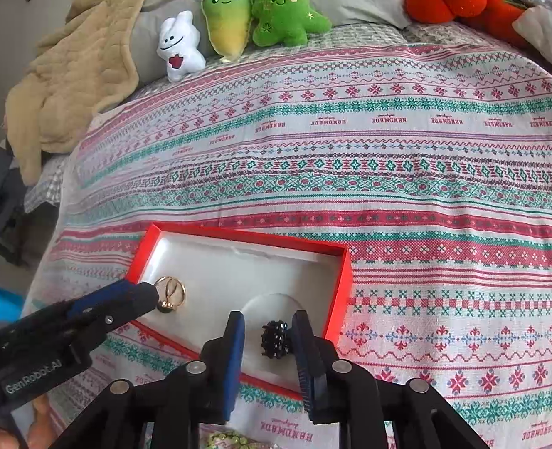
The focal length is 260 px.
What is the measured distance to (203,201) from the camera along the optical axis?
0.272 m

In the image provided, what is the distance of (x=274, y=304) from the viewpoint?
0.535 ft

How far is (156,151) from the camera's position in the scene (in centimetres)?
38.2

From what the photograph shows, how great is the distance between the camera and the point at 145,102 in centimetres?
43.2

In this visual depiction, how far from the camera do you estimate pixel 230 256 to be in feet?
0.626

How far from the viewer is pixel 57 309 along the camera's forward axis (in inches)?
4.98

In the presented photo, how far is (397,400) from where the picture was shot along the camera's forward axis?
0.059 metres

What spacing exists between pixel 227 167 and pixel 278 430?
10.06 inches

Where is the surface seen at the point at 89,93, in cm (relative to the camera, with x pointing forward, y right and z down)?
(60.6, -61.2, -46.6)

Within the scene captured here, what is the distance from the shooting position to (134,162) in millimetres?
398

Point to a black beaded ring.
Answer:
(276,340)

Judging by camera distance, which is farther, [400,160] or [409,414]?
[400,160]

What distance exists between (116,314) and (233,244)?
0.326ft

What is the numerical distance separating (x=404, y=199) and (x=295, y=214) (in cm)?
9.7

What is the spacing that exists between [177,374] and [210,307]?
11.2 cm

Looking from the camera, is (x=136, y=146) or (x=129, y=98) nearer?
(x=136, y=146)

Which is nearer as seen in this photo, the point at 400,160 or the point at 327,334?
the point at 327,334

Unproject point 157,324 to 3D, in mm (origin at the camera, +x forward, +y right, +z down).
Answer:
(177, -95, 78)
